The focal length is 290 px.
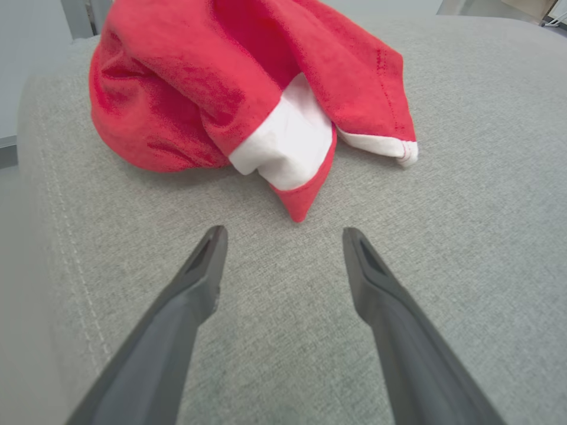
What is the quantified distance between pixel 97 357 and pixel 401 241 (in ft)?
0.54

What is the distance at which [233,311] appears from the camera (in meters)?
0.13

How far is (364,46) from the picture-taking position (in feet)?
0.61

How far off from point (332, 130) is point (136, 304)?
5.47 inches

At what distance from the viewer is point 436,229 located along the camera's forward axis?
0.559 feet

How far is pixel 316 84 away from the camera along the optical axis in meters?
0.16

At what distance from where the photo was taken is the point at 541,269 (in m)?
0.17

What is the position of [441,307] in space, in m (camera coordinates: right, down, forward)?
(0.076, 0.046, 0.142)

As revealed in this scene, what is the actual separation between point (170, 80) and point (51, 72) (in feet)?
0.71

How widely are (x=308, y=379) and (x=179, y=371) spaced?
6.8 centimetres

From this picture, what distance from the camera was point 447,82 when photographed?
0.30 meters

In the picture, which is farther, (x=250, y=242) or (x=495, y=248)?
(x=495, y=248)

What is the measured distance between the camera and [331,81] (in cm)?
16.4

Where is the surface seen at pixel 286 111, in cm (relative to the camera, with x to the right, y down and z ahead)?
(0.1, -4.8, 13.7)

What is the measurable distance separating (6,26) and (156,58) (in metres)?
0.52

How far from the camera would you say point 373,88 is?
0.19 m

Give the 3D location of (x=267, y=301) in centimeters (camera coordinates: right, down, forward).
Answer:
(-0.7, 4.1, 13.4)

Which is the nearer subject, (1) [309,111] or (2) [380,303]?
(2) [380,303]

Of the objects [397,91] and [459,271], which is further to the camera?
[397,91]

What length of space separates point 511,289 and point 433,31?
0.41 metres

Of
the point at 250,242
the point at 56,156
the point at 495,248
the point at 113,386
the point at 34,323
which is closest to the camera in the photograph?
the point at 113,386

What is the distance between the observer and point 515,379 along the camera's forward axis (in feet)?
0.42

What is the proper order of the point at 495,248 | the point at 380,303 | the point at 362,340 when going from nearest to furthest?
the point at 380,303, the point at 362,340, the point at 495,248
